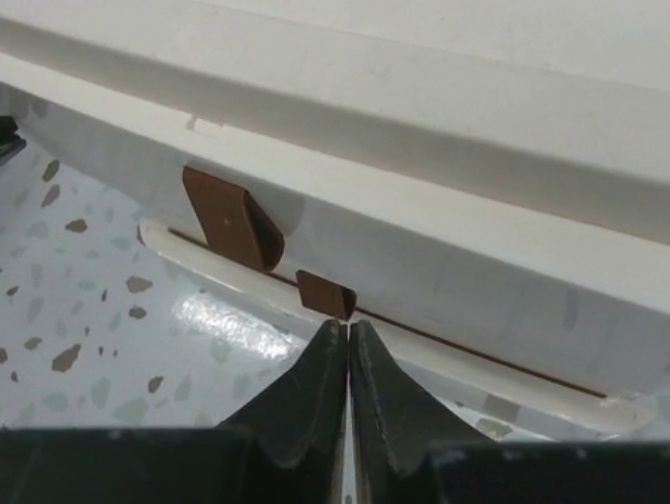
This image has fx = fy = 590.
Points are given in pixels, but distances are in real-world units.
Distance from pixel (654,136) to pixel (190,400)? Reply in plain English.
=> Pixel (190,400) and pixel (654,136) sit about 33.4 cm from each other.
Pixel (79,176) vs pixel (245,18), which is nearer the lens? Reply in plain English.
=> In the comparison between pixel (79,176) and pixel (245,18), the closer to the camera is pixel (245,18).
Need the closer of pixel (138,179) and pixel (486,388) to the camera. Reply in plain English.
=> Weighing pixel (138,179) against pixel (486,388) for camera distance, the nearer is pixel (138,179).
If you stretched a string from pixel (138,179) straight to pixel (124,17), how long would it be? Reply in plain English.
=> distance from pixel (138,179) to pixel (124,17) is roughly 7.2 cm
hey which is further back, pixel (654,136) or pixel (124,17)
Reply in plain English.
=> Between pixel (654,136) and pixel (124,17), the object deeper in the scene is pixel (124,17).
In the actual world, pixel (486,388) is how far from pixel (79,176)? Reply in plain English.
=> Measured point to point, pixel (486,388) and pixel (79,176) are 35.4 cm apart.
